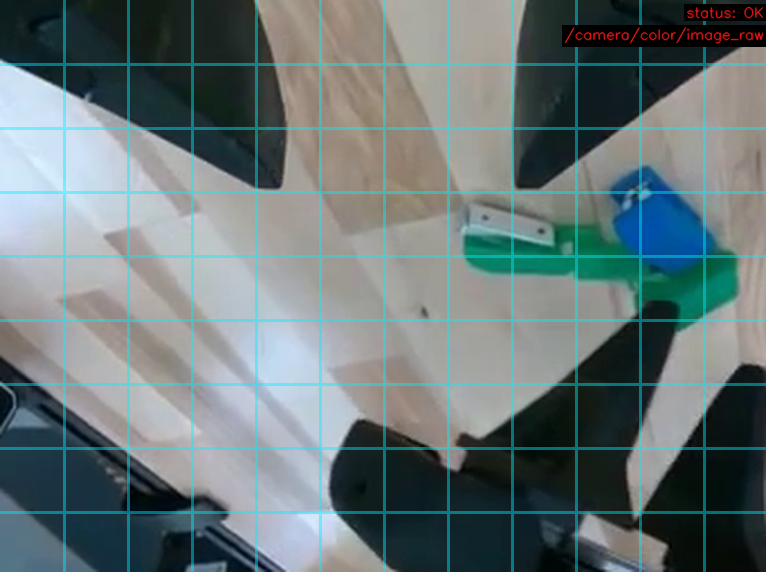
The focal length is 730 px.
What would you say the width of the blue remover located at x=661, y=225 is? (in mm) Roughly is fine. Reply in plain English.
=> The blue remover located at x=661, y=225 is approximately 22 millimetres in width.
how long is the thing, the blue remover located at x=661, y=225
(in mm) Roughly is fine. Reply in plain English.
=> Taking its longest dimension, the blue remover located at x=661, y=225 measures about 38 millimetres.
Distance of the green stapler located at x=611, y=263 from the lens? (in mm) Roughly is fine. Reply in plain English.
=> The green stapler located at x=611, y=263 sits 251 millimetres from the camera.
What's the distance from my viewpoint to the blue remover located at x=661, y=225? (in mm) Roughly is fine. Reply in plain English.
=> The depth of the blue remover located at x=661, y=225 is 229 millimetres.
